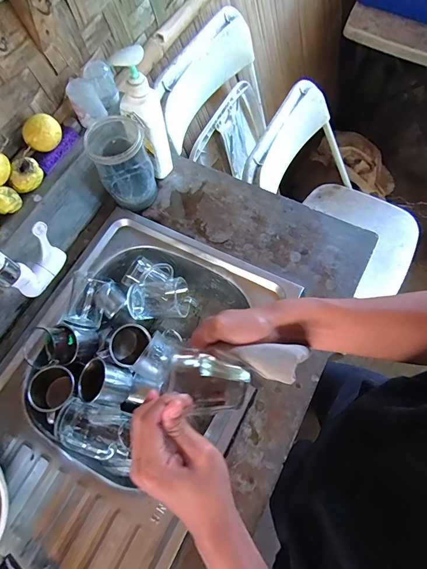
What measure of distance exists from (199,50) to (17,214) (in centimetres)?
55.9

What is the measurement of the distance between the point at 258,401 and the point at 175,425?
261mm

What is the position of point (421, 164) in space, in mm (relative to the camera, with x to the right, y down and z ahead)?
(1002, -578, 1674)

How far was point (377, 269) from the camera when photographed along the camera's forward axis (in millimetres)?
1092

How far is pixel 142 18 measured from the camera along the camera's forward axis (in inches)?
27.85

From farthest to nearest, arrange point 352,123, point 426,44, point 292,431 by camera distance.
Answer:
point 352,123 > point 426,44 > point 292,431

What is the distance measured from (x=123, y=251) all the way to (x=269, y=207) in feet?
0.979

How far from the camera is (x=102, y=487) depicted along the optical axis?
0.515m

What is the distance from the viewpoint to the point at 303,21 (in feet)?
4.239

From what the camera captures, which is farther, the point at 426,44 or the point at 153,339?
the point at 426,44

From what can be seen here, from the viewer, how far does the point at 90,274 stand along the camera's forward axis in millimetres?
651

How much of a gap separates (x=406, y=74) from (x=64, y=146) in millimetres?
1705

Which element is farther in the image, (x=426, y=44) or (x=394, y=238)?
(x=426, y=44)

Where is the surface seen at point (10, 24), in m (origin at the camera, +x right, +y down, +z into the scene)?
(-0.298, -0.381, 0.509)

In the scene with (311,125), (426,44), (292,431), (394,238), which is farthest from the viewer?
(426,44)

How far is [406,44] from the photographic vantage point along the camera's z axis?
1249 millimetres

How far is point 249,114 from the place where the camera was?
1.057 metres

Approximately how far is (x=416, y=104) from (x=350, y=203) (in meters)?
0.934

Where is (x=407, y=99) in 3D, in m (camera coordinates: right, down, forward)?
(0.950, -0.907, 1.701)

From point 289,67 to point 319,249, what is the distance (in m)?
1.051

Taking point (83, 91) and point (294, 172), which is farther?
point (294, 172)

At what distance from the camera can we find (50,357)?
1.935ft

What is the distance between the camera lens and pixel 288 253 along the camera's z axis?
0.639m
